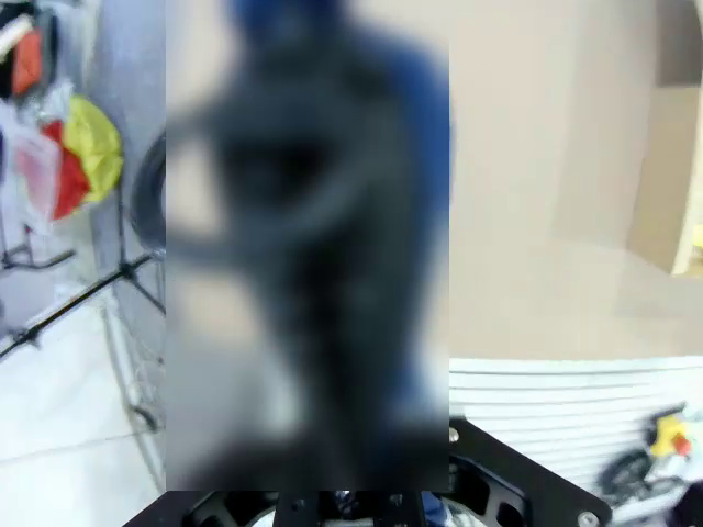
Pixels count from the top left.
<question>camera to pixel column 649, row 101 distance pls
No need to be exact.</question>
<answer>30 centimetres</answer>
<question>What's the length of the vector from pixel column 649, row 101 to pixel column 599, row 159? No need to be exact.</question>
<answer>10 centimetres</answer>
<question>What's the camera depth reading for pixel column 482, row 36? No need to be exact.</question>
<answer>30 centimetres</answer>
<question>What depth does the camera see pixel column 573, row 49 at? No need to be exact.</question>
<answer>30 centimetres</answer>
<question>Depth of pixel column 595, row 352 from the viewer? No need to be exact.</question>
<answer>41 centimetres</answer>
<question>Say the depth of pixel column 599, row 159. No need to be exact.</question>
<answer>33 centimetres</answer>
